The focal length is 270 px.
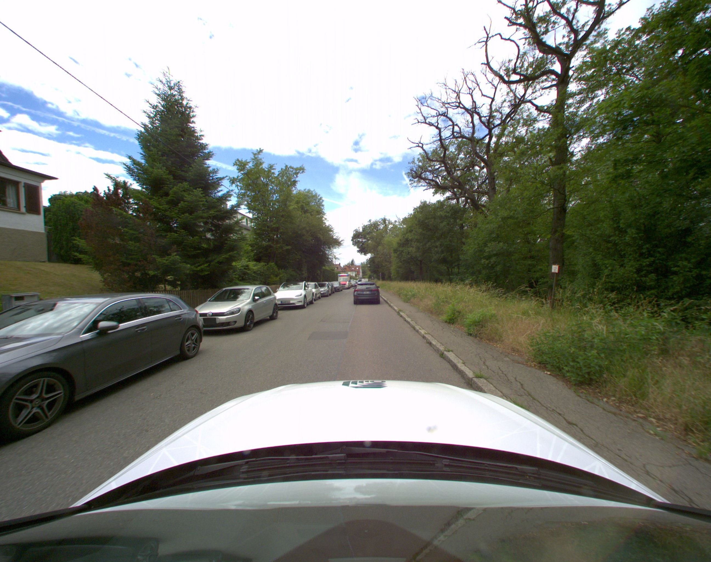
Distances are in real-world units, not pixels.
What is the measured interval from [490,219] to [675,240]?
25.0ft

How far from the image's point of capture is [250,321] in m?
8.72

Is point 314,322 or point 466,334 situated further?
point 314,322

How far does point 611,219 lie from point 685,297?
103 inches

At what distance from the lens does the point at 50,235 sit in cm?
1414

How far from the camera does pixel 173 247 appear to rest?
10.6 meters

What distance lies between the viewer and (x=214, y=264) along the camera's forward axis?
39.1 feet

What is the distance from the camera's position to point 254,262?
2190 centimetres

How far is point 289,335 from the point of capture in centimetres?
758

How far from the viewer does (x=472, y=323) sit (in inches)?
294

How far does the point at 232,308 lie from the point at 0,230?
13.7 meters

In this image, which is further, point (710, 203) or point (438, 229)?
point (438, 229)

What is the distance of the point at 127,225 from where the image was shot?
10574mm

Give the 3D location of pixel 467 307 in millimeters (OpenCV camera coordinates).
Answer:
(3318, 852, 8230)

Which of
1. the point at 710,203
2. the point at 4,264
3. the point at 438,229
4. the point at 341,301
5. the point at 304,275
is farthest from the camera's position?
the point at 304,275

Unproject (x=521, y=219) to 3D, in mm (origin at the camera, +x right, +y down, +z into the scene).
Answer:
(7805, -2866, 12863)

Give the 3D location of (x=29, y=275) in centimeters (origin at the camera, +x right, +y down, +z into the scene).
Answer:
(-1288, -14, 1034)

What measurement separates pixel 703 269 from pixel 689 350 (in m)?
6.99

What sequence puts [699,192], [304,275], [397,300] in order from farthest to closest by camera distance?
[304,275] > [397,300] > [699,192]

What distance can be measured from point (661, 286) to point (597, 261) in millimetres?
1643

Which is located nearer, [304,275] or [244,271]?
[244,271]

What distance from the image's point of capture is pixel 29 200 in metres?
13.3

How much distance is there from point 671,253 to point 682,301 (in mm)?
2514
